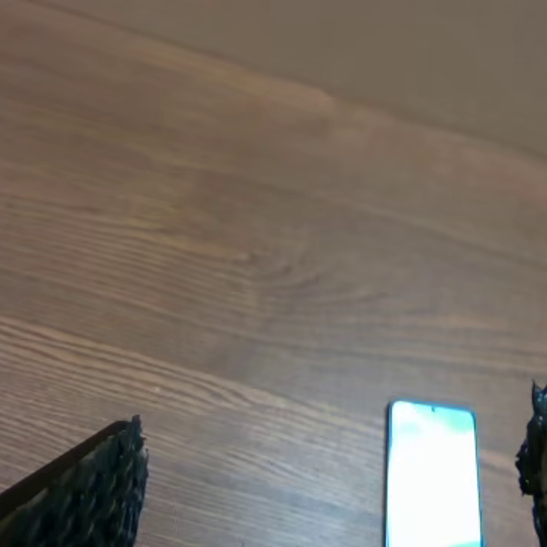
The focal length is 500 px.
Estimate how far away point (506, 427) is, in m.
0.43
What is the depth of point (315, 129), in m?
0.57
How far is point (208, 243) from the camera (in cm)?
46.6
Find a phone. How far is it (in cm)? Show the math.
Pixel: (432, 430)
Edge pixels: (386, 473), (479, 473)
Span in pixels = 479 - 386 = 93 px
Actual span: about 7.8 cm
Depth = focal length * actual span / span in pixels = 500 * 7.8 / 93 = 41.9 cm
